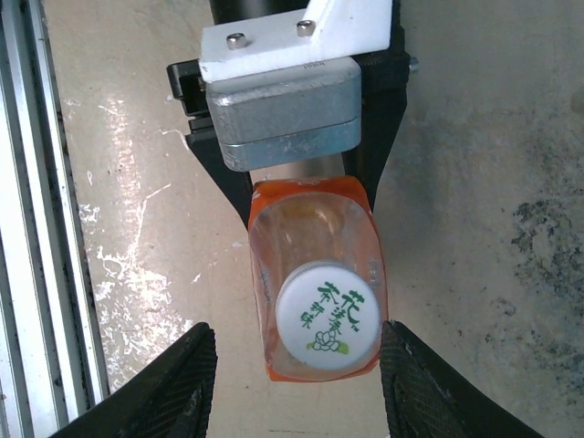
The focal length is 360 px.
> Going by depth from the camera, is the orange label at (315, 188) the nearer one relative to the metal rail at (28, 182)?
yes
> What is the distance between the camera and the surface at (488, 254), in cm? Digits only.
31.4
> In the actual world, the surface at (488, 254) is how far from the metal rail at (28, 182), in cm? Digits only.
40.3
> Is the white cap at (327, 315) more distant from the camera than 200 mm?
no
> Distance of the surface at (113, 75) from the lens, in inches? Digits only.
11.9
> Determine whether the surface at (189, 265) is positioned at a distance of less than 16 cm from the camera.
no
